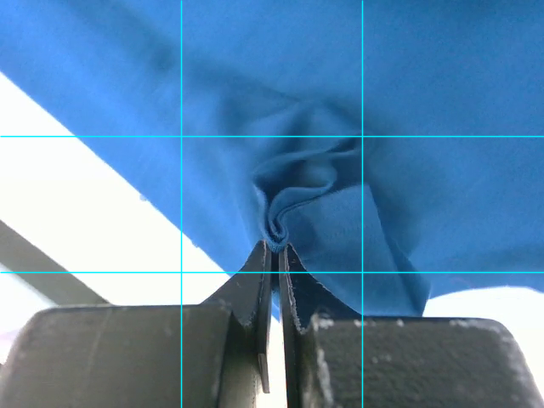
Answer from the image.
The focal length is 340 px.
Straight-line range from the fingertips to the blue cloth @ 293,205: 31 mm.
